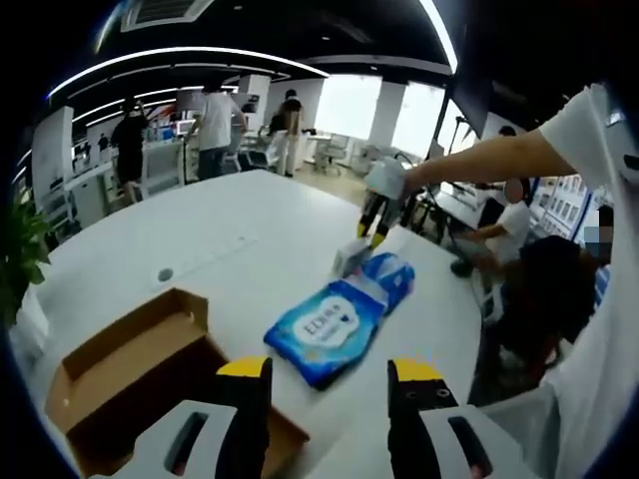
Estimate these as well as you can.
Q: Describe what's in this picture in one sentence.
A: A wide-angle gripper view shows a blue-and-white soft pack and an open cardboard box, with someone's arm reaching in holding another gripper and several people in the background.
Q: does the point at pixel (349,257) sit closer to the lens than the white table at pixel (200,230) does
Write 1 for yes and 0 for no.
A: 1
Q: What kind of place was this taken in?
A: It looks like an open-plan office or lab.
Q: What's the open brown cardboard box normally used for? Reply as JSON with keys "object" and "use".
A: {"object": "open brown cardboard box", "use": "packing, storing or shipping items"}
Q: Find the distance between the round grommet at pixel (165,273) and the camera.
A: 35.5 centimetres
